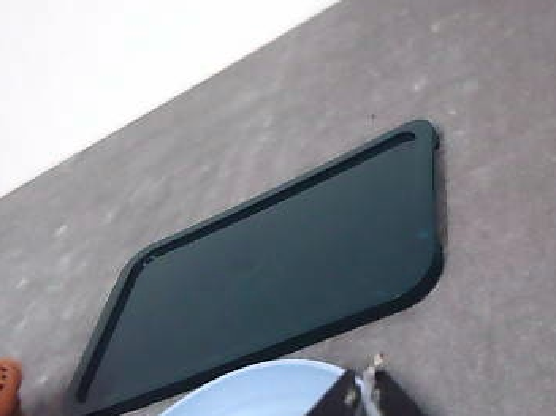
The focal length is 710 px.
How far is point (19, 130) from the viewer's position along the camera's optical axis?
95.3 cm

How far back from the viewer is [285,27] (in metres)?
0.816

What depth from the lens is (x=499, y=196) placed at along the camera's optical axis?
367mm

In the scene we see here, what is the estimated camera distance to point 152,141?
80.2 centimetres

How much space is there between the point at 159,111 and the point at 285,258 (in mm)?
478

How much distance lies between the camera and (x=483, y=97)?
452mm

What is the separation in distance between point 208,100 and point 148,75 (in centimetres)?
12.2

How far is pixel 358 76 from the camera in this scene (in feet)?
1.954

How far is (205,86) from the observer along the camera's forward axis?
843 mm

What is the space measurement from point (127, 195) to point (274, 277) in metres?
0.326

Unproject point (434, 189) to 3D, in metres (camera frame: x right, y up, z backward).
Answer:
(0.088, 0.011, -0.397)

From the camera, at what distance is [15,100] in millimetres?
928

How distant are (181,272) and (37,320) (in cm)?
17.9

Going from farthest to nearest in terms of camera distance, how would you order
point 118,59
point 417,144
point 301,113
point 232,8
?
point 118,59
point 232,8
point 301,113
point 417,144

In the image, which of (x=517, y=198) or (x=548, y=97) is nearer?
(x=517, y=198)

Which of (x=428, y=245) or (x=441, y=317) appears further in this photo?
(x=428, y=245)

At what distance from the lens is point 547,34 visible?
0.462 metres

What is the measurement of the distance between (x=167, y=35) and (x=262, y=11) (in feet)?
0.377

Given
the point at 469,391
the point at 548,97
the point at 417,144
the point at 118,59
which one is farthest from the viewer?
the point at 118,59

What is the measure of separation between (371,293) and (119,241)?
1.107 feet

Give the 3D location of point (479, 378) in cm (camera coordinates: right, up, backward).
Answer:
(8.4, -7.2, -28.8)

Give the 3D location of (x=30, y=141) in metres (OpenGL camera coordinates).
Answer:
(-0.310, 0.083, -0.961)
